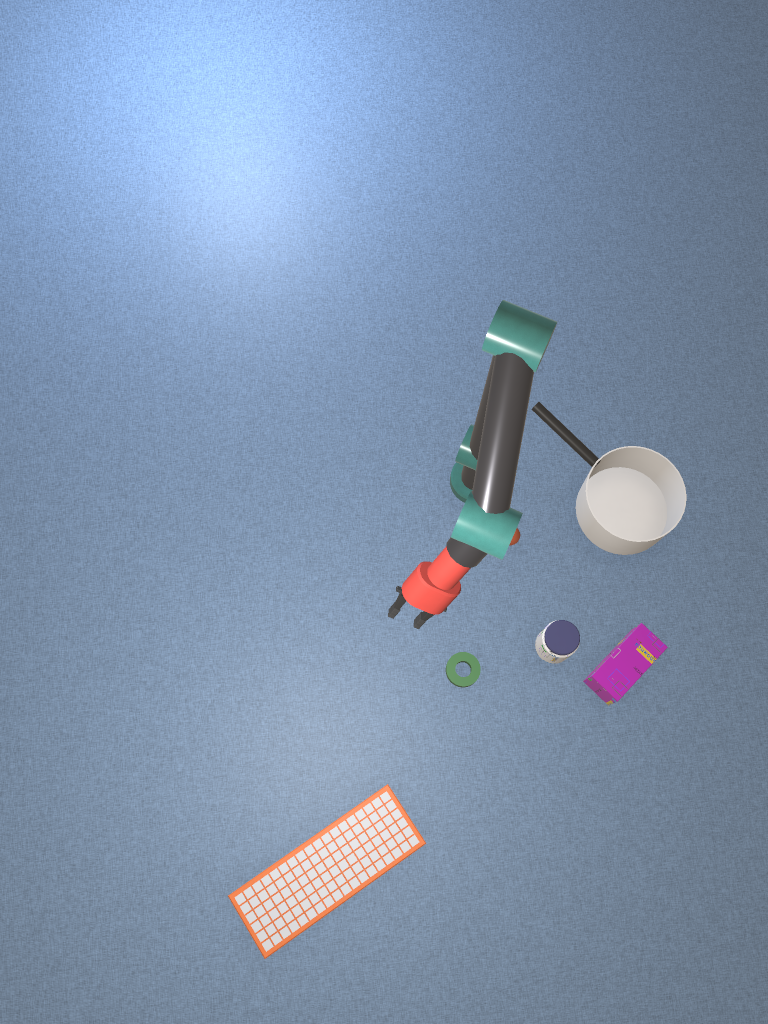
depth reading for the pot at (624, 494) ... 2.0 metres
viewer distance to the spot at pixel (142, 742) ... 1.9 metres
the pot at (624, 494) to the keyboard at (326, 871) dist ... 1.0 metres
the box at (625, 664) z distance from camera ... 1.9 metres
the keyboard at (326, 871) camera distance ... 1.8 metres
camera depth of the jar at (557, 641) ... 1.8 metres
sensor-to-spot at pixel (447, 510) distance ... 2.0 metres
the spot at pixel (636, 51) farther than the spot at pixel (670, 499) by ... 0.4 metres
